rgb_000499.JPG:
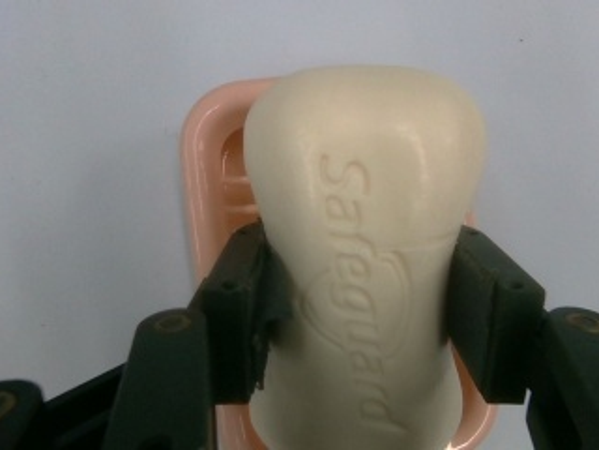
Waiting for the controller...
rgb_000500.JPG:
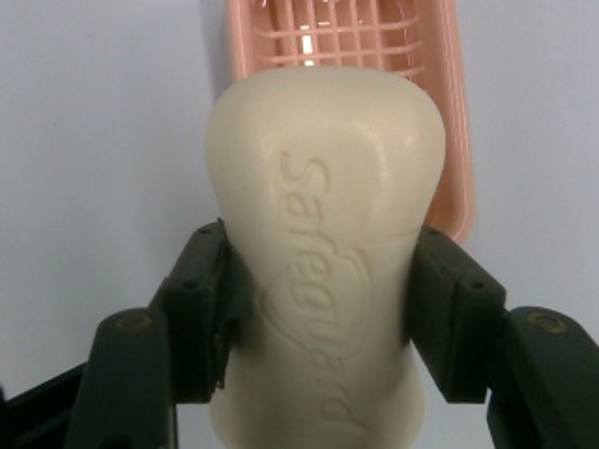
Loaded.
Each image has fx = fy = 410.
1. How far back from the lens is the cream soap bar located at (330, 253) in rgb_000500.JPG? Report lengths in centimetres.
8.0
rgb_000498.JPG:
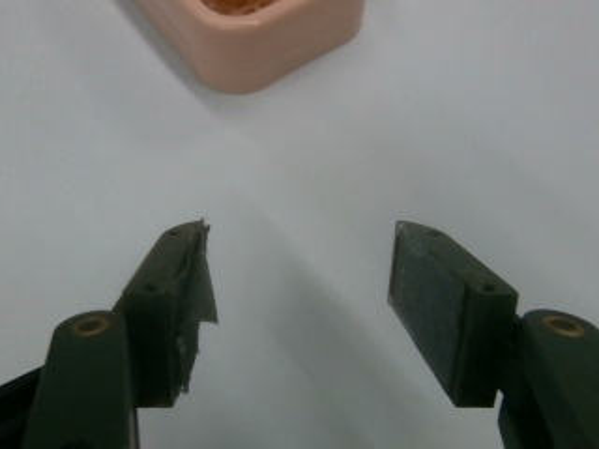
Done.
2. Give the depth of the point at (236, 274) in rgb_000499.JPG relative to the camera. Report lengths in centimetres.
7.6
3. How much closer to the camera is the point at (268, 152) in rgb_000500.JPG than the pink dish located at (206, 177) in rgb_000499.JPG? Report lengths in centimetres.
4.2
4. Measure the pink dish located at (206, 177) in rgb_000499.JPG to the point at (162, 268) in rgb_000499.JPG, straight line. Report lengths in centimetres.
4.6
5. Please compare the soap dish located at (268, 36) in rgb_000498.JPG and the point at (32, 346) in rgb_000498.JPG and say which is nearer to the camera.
point at (32, 346) in rgb_000498.JPG
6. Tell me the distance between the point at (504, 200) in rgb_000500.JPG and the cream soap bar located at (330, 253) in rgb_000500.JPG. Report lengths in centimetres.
14.7
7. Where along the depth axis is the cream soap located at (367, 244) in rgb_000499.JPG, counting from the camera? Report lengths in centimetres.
7.9
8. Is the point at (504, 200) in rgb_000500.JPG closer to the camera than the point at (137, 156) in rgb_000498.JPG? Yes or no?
No.
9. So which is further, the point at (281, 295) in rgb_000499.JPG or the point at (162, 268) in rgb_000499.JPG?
point at (162, 268) in rgb_000499.JPG
